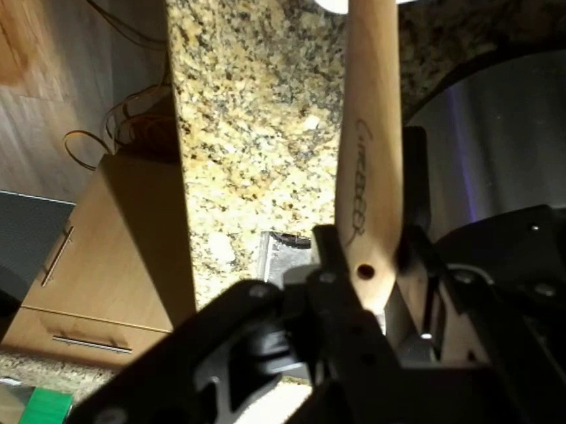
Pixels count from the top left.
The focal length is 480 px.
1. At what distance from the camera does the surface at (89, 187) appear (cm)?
161.1 cm.
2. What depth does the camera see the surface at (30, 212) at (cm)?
218.1 cm.
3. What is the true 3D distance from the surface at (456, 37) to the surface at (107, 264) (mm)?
1265 mm.
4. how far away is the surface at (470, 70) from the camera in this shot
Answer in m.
0.358 m.
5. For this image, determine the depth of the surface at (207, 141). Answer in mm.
495 mm.
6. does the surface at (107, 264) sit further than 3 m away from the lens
No.
